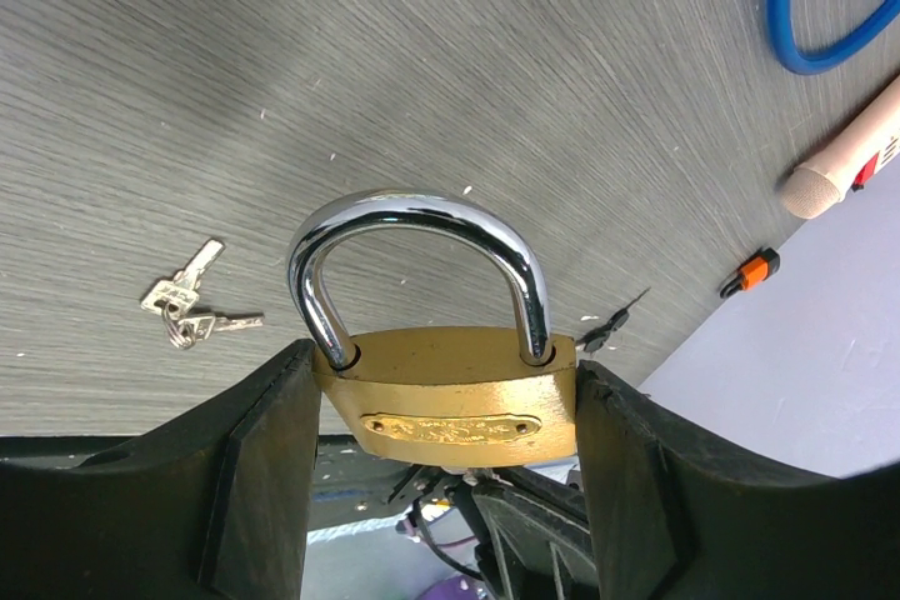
1. To set a cup down right next to the small silver key at (174, 294), which side of the image should it go on, right or left?
left
2. From the camera's perspective, is 'to the left of the padlock' a wrong description of where the small silver key at (174, 294) is?
no
